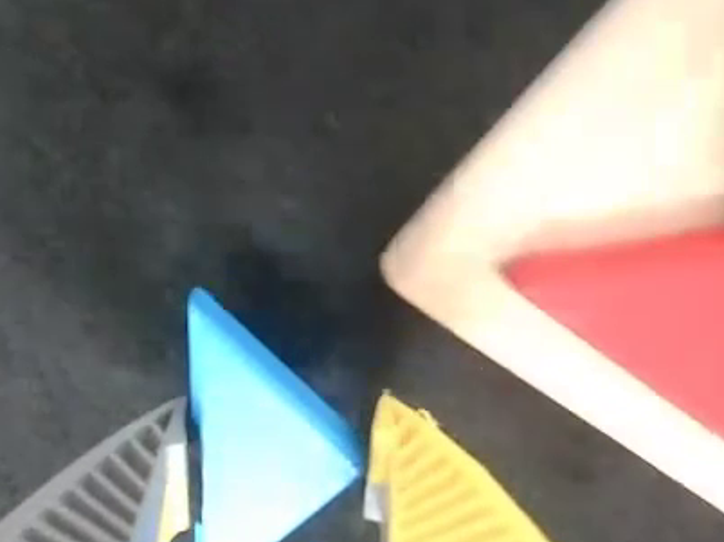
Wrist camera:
The z-distance from the camera to the blue triangle at column 251, row 458 is eleven centimetres.
Measured point to point, the blue triangle at column 251, row 458 and the surface at column 263, row 227 are three centimetres apart.
From where the picture was taken, the surface at column 224, row 483 is about twelve centimetres away.
